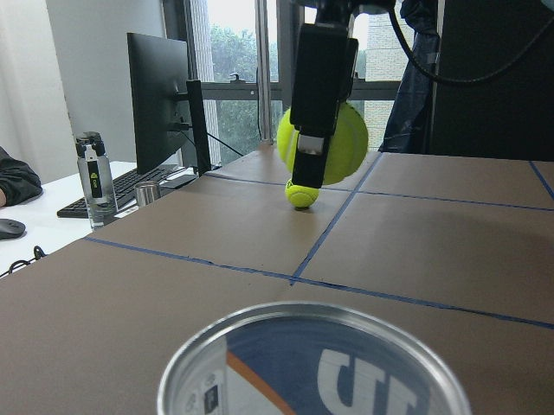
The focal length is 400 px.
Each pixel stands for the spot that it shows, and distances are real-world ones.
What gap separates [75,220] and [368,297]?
86.0cm

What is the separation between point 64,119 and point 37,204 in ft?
3.92

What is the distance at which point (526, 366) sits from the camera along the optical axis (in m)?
0.39

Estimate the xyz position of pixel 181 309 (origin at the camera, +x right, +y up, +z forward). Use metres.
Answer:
(-0.119, -0.124, 0.499)

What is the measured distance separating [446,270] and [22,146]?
2.48 metres

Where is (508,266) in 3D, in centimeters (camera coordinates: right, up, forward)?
(33.0, -8.1, 57.4)

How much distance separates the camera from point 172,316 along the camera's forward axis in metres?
0.49

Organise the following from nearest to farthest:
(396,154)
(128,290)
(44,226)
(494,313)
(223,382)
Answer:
(223,382)
(494,313)
(128,290)
(44,226)
(396,154)

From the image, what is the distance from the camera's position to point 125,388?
0.38 m

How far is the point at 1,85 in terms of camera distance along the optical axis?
2.21m

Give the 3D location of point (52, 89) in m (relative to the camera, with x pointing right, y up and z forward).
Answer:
(-1.204, 0.645, 2.149)

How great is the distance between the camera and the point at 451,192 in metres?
0.88

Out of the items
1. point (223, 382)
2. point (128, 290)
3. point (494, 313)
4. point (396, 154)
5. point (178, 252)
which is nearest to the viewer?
point (223, 382)

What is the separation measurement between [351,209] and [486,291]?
33.0cm

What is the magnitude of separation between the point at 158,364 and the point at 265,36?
1.08m

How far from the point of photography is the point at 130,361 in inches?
16.39

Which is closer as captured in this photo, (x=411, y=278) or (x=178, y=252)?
(x=411, y=278)

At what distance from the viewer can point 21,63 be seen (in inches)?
83.89

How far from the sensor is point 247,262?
60.9cm

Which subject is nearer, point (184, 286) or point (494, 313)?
point (494, 313)

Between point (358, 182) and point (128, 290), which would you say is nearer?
point (128, 290)

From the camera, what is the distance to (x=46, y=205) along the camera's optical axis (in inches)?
46.63

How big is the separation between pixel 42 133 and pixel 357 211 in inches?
83.13
